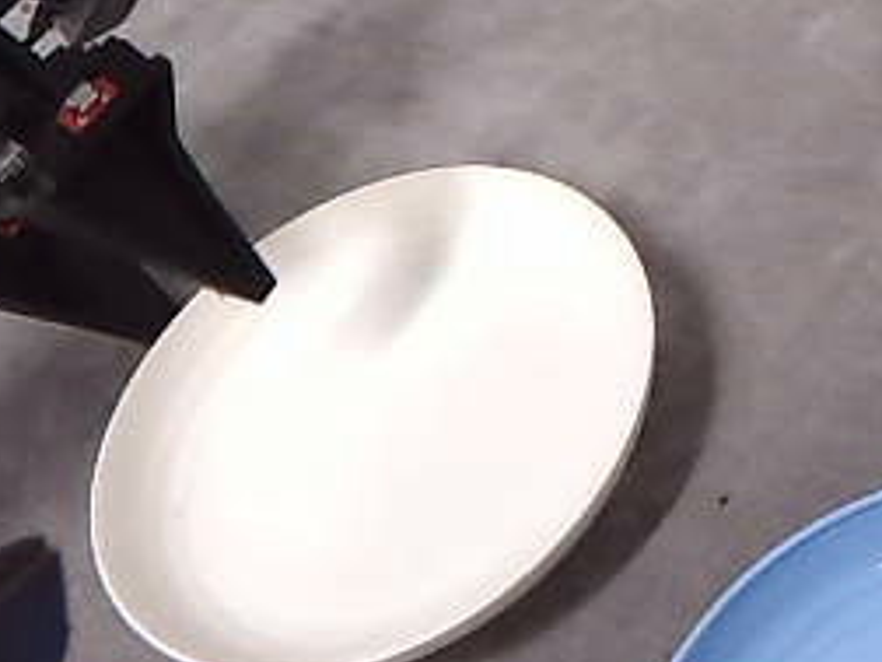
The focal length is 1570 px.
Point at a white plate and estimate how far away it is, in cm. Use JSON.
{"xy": [348, 464], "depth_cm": 52.4}
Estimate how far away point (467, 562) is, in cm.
47.7
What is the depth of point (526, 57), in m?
0.644
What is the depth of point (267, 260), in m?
0.580
